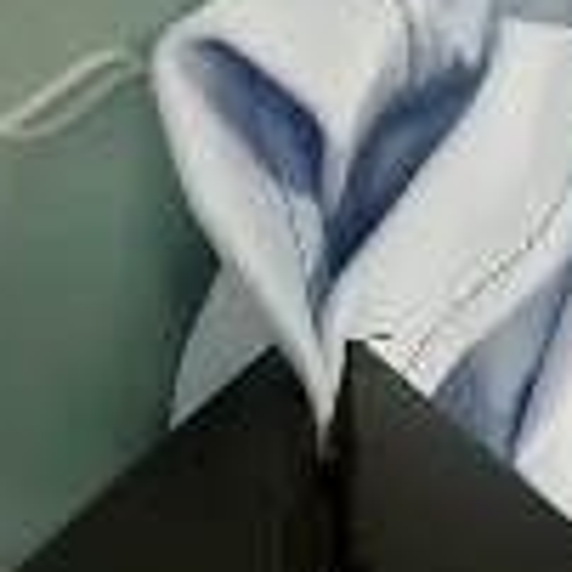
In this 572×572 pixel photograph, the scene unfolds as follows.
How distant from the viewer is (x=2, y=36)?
6.39 inches

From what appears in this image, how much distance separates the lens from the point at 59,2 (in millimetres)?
166

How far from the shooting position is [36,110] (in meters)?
0.17

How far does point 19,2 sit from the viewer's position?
162 millimetres

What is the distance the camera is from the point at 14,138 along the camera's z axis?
0.17 meters
